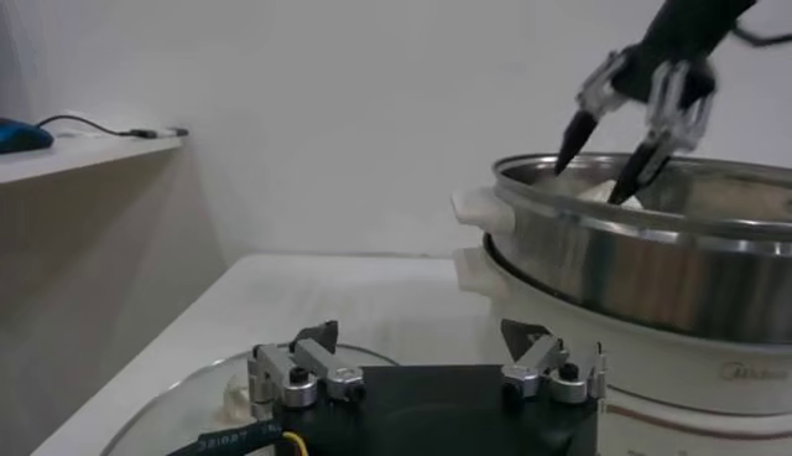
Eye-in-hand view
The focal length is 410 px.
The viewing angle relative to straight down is 71 deg.
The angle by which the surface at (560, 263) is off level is 88 deg.
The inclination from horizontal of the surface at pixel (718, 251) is 88 deg.
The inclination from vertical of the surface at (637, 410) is 17 deg.
